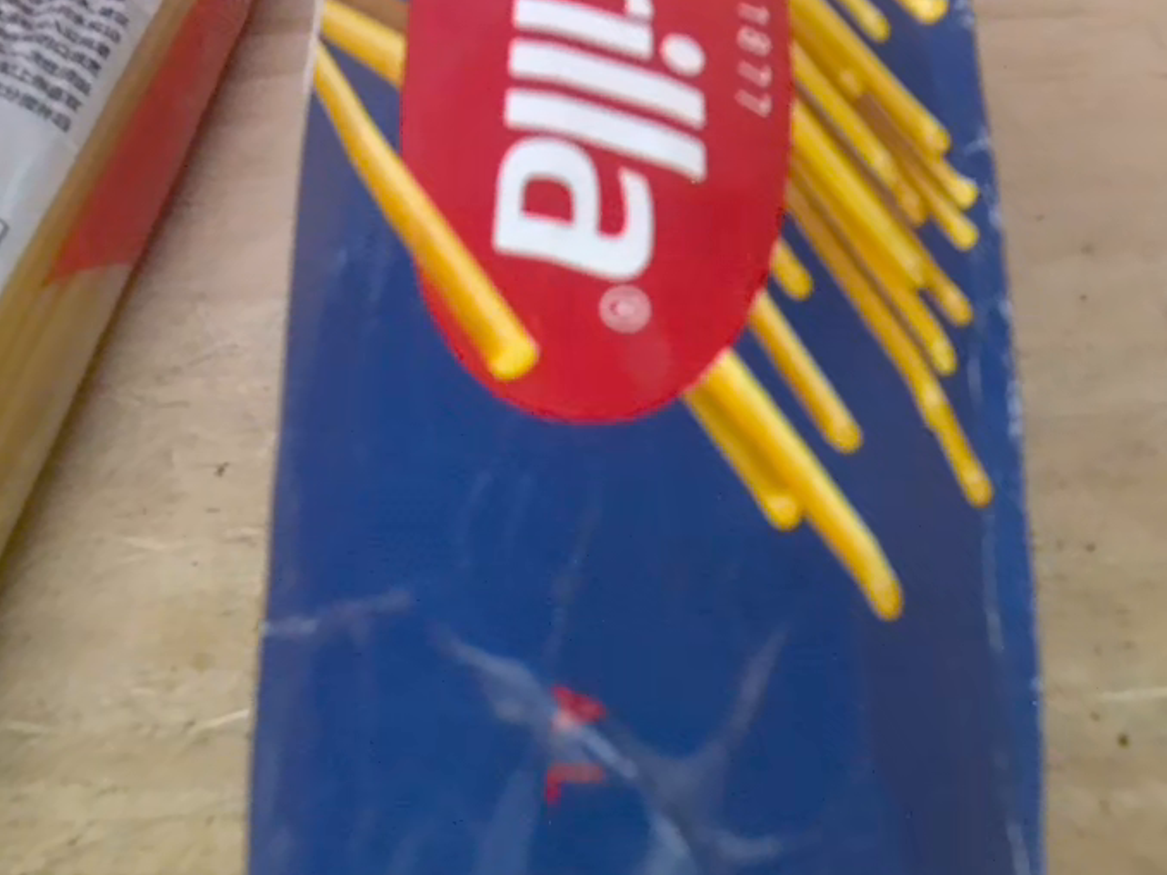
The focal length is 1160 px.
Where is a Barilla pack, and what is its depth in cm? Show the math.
Location: (653, 503)
Endpoints: (279, 460), (1016, 477)
Apparent span = sqrt((1016 - 279)^2 + (477 - 460)^2) = 737 px
True span ≈ 5.0 cm
Distance = focal length * true span / apparent span = 1160 * 5.0 / 737 = 7.9 cm
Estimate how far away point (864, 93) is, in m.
0.091
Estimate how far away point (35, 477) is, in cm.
15.9
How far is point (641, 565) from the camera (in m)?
0.071
